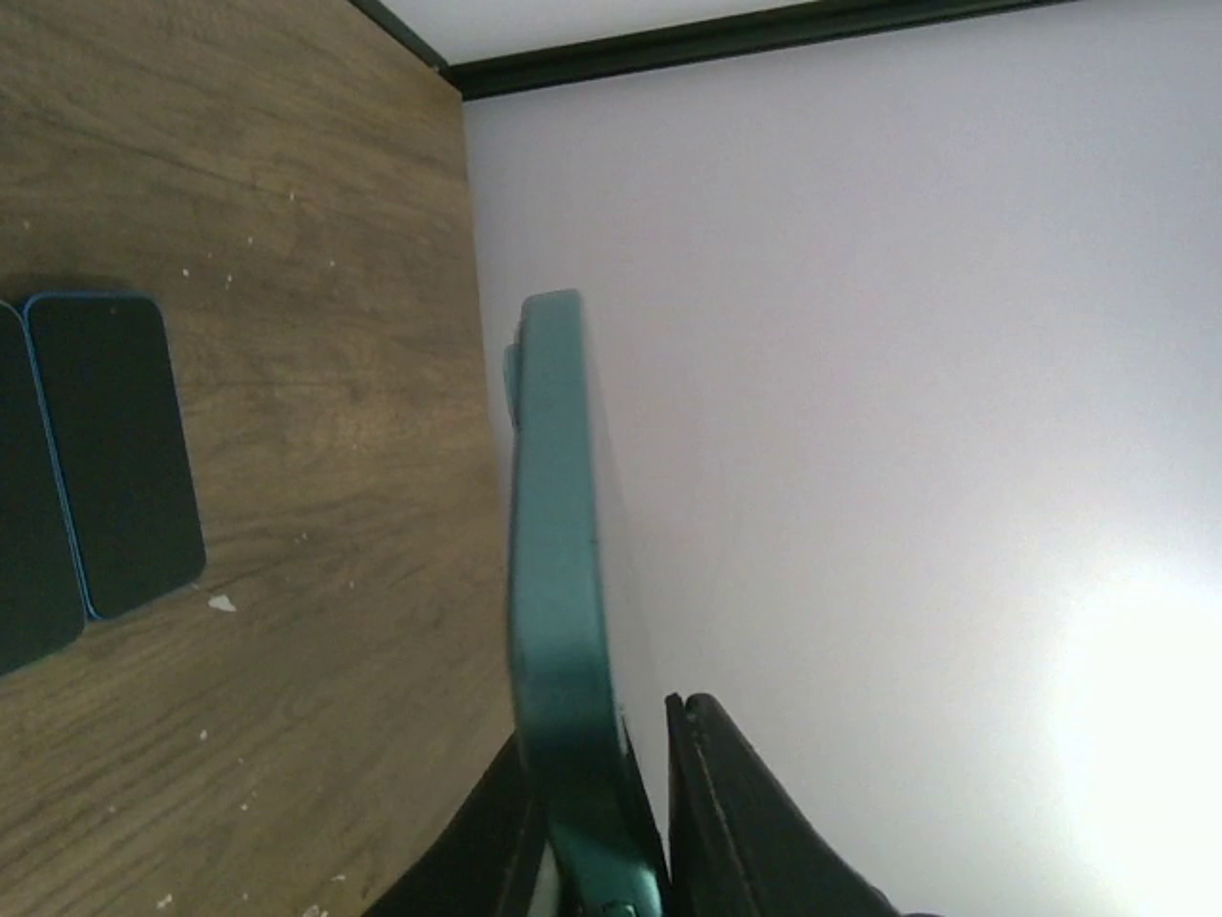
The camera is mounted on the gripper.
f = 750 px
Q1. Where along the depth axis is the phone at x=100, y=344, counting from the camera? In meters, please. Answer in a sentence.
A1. The phone at x=100, y=344 lies at roughly 0.338m from the camera.

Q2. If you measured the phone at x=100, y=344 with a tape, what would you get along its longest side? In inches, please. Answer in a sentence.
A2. In the real world, the longest dimension of the phone at x=100, y=344 is about 5.8in.

